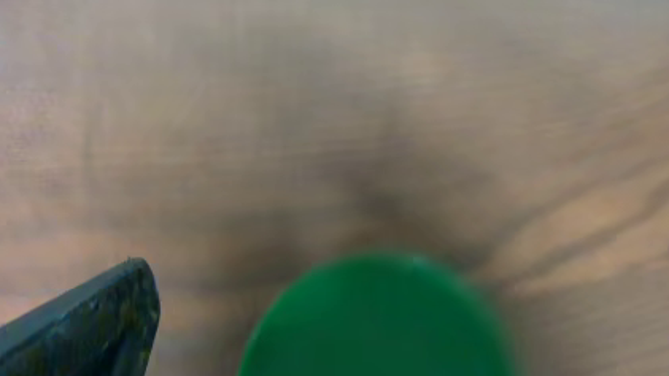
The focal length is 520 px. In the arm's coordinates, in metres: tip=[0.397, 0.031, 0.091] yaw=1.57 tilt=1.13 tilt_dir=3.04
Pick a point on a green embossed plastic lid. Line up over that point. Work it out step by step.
Green embossed plastic lid: pixel (378, 332)
Going straight down, the gripper lands at: (378, 350)
Error right in the image ≈ 0.000 m
Error up in the image ≈ 0.004 m
Image right, in the arm's axes = (cos(yaw), sin(yaw)) = (cos(1.57), sin(1.57)) = (0.001, 1.000)
Image up, in the arm's axes = (-sin(yaw), cos(yaw)) = (-1.000, 0.001)
Move = error right × image right + error up × image up = 0.000 × (0.001, 1.000) + 0.004 × (-1.000, 0.001) = (-0.004, 0.000) m
Target = tip + move = (0.397, 0.031) + (-0.004, 0.000) = (0.393, 0.031) m
Distance to move = √((-0.004)² + 0.000²) = 0.004 m
Lined up already (within 0.02 m)? 0.004 < 0.02, so yes
